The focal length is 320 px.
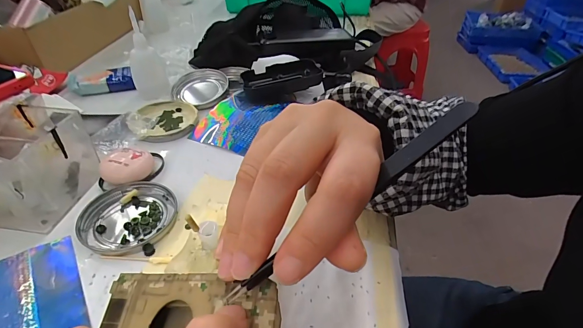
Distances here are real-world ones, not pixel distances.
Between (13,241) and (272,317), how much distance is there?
0.847 ft

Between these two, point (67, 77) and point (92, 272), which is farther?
point (67, 77)

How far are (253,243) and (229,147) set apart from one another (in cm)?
24.9

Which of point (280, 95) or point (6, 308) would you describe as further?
point (280, 95)

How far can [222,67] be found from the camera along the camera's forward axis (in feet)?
1.740

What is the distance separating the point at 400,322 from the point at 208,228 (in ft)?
0.482

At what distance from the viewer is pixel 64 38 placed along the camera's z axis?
0.596 meters

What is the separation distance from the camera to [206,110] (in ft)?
1.437

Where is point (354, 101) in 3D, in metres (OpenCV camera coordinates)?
(0.047, -0.046, 0.241)

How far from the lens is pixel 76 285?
23.6 cm

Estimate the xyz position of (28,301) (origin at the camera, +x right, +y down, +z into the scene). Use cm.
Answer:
(-18.3, 9.6, 22.1)

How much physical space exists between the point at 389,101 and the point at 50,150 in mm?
272

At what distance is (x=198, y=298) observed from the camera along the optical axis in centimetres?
14.8

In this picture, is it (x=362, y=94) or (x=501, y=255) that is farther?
(x=501, y=255)

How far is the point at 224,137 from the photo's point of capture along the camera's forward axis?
378 mm

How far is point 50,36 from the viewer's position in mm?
587

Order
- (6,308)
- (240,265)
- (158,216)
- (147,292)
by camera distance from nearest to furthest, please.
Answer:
(240,265) < (147,292) < (6,308) < (158,216)

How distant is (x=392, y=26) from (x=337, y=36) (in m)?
1.293

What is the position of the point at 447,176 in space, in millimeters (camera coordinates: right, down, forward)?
(148, 12, 302)

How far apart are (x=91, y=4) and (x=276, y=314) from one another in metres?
0.625

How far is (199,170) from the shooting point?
339 millimetres

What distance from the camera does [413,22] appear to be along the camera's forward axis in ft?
5.660

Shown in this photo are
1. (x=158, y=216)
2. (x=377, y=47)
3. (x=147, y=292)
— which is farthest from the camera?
(x=377, y=47)
